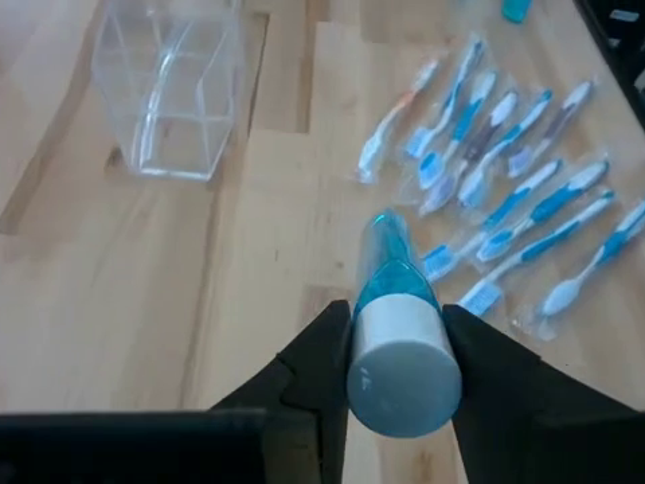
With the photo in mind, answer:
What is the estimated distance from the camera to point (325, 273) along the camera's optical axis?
28.4 cm

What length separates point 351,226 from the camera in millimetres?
305

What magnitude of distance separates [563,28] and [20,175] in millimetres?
594

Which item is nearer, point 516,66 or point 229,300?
point 229,300

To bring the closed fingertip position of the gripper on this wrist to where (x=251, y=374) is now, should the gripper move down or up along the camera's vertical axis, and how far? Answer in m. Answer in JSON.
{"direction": "down", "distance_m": 0.055}

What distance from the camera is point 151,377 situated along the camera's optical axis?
25.6 centimetres

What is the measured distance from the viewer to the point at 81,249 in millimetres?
302

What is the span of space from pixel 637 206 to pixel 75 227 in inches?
17.23

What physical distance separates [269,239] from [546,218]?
213 mm

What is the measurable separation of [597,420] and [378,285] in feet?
0.199

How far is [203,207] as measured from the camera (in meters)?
0.318

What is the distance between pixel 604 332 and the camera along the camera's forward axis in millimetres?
278

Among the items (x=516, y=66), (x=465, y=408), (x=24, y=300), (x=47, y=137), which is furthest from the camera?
(x=516, y=66)

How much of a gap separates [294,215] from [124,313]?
0.125 metres

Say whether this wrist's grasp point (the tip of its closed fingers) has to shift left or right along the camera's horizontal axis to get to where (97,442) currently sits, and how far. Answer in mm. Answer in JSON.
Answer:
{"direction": "left", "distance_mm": 37}

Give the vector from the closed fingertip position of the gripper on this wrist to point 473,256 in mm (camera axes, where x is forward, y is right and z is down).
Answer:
(186, 87, -10)

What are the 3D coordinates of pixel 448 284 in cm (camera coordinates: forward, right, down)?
(28.0, 8.3, 2.8)

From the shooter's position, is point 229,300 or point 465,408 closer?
point 465,408

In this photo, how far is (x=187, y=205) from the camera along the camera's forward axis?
0.320m

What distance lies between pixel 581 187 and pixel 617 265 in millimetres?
70

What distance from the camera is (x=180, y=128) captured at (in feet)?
1.116

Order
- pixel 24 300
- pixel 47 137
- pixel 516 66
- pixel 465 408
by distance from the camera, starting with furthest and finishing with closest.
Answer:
pixel 516 66 > pixel 47 137 > pixel 24 300 > pixel 465 408

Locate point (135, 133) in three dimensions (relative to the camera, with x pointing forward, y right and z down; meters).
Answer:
(0.320, -0.133, -0.077)

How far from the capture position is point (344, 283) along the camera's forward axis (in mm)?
281

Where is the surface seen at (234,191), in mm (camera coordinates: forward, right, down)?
(319, -62, -36)

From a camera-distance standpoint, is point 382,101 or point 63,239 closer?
point 63,239

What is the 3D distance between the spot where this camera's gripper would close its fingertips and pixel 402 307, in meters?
0.021
